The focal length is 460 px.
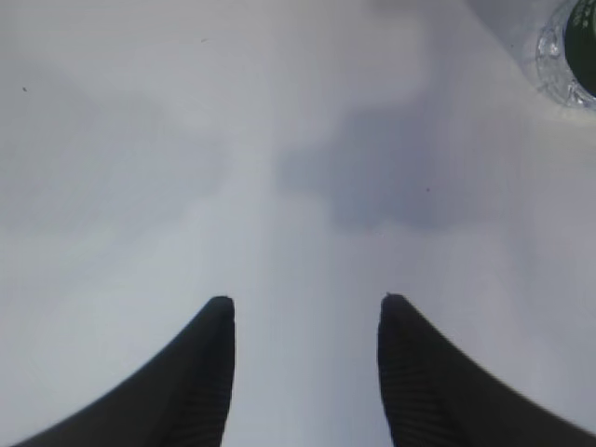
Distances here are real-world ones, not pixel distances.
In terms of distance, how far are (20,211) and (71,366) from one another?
0.081m

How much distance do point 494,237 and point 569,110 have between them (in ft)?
0.259

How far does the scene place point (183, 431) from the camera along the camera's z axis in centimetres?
7.3

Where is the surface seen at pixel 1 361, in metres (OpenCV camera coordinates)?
(-0.147, 0.076, 0.228)

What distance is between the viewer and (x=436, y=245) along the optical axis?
0.245m

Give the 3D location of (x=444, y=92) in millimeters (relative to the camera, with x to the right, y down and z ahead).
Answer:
(77, -61, 243)

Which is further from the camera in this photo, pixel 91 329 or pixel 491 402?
pixel 91 329

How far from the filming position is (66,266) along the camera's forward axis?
0.754ft

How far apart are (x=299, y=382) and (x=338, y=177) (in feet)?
0.358

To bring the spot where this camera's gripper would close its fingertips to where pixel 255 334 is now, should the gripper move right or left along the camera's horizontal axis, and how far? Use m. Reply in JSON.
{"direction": "left", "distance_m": 0.024}

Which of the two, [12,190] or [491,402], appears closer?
[491,402]

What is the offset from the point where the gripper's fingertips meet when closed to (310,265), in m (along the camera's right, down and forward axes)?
(0.004, -0.002, 0.119)

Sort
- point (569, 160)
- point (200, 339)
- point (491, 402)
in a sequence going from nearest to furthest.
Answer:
point (491, 402)
point (200, 339)
point (569, 160)

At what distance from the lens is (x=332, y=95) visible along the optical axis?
23.8 centimetres

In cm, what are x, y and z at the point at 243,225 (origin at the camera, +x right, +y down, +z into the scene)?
(-2.8, 0.9, 23.6)

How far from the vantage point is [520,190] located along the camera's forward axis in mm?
247

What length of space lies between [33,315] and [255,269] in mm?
111

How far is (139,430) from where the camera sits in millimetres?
64

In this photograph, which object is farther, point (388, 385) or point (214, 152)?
point (214, 152)

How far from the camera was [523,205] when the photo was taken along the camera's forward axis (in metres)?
0.248

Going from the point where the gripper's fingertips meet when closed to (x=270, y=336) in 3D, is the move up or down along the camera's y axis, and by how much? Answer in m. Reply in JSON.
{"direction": "down", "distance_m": 0.035}

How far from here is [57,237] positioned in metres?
0.229

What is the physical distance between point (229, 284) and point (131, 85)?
11.2 centimetres

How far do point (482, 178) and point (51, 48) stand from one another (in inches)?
8.99

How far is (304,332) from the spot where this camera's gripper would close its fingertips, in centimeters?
12.4

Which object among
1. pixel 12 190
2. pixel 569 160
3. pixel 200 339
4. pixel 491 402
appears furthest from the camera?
pixel 569 160

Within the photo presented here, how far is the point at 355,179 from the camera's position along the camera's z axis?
24.0 cm
